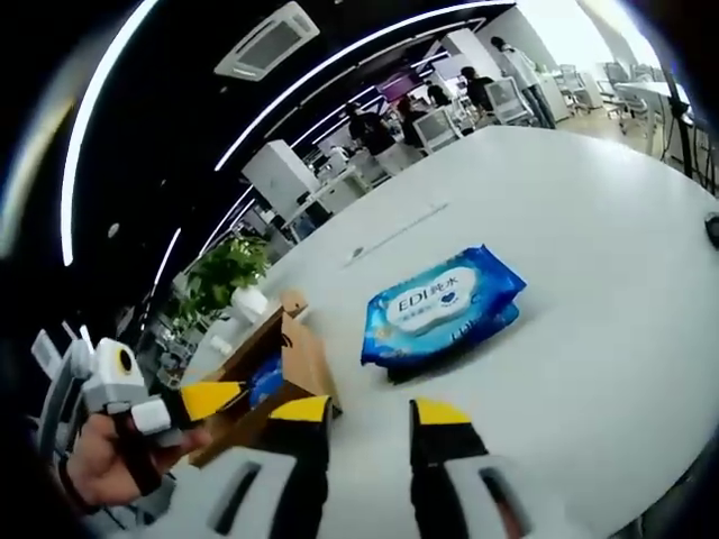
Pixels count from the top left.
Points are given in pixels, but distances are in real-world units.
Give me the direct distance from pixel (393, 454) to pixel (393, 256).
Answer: About 34.4 cm
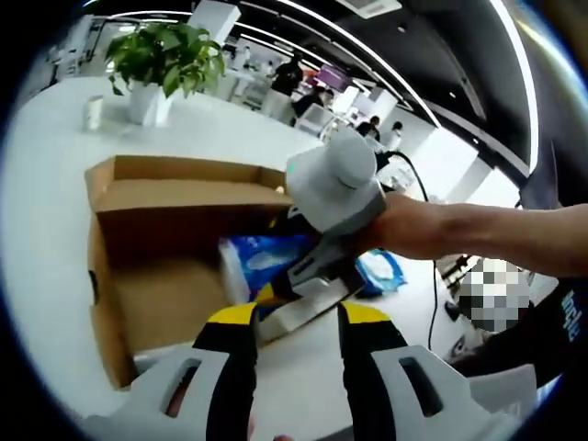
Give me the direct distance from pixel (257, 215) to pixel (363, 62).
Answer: About 610.9 cm
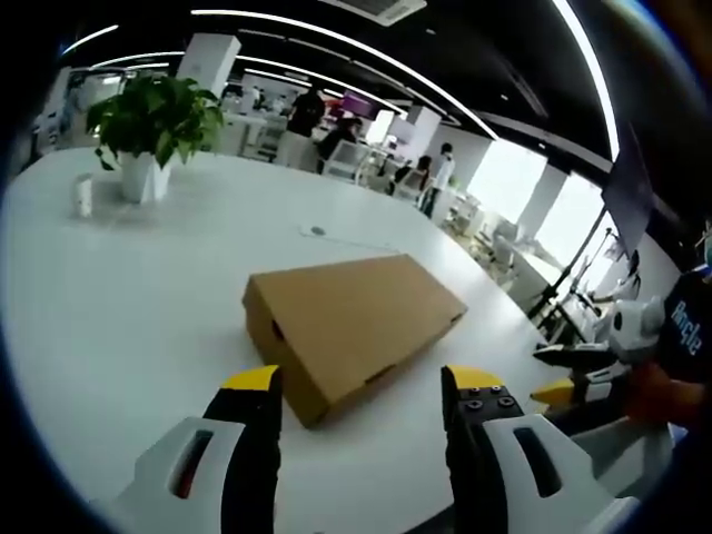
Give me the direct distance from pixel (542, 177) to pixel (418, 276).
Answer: About 569.6 cm
